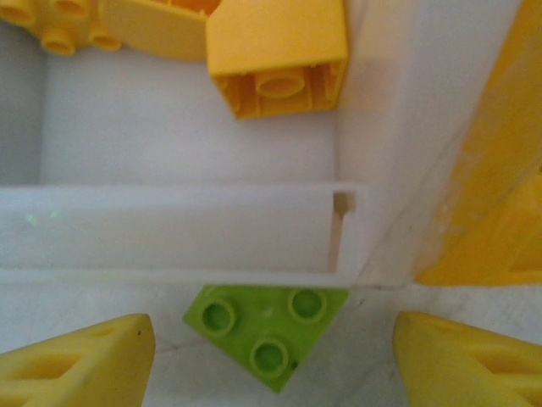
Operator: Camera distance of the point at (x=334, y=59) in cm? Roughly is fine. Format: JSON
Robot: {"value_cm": 7}
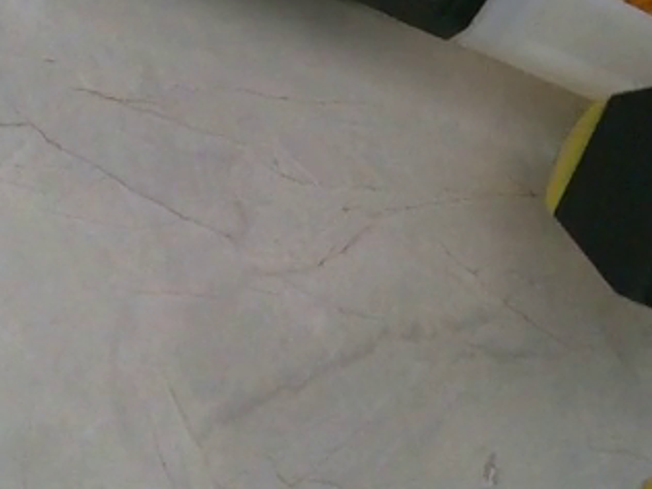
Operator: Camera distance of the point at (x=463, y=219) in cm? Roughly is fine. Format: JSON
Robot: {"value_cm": 26}
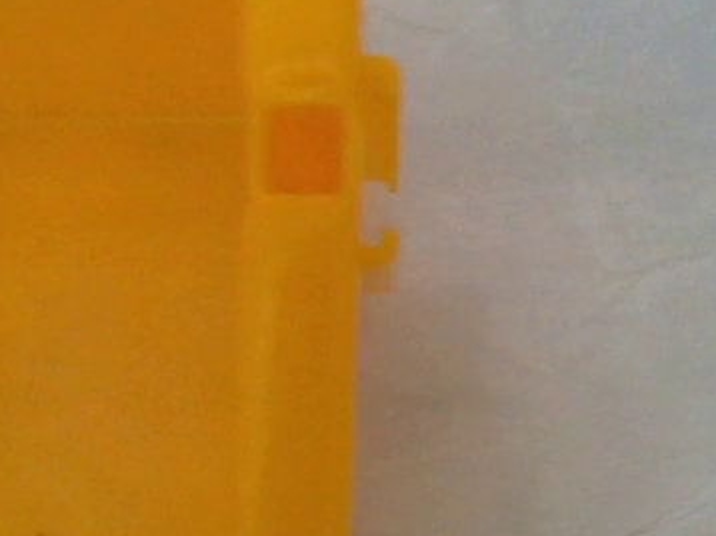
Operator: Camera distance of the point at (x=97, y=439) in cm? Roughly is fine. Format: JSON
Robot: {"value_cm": 14}
